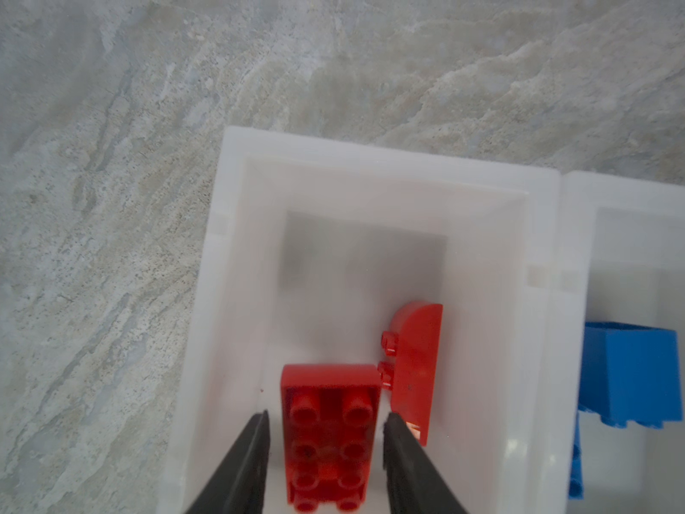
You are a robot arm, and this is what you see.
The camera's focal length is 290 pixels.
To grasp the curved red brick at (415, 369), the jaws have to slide right.
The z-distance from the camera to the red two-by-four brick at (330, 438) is 10 centimetres.
